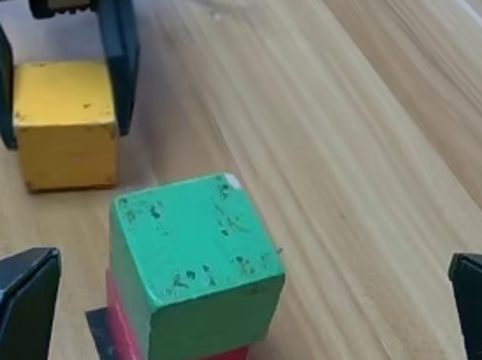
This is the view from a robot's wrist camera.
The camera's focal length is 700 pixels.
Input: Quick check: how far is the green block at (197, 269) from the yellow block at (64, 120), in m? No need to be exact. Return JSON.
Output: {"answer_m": 0.11}
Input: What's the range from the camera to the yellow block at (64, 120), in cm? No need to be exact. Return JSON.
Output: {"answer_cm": 28}
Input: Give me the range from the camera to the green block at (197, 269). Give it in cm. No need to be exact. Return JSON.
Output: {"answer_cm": 20}
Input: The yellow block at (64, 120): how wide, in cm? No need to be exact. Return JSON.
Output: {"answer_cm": 4}
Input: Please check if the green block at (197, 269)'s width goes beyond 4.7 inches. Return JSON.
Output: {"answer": false}
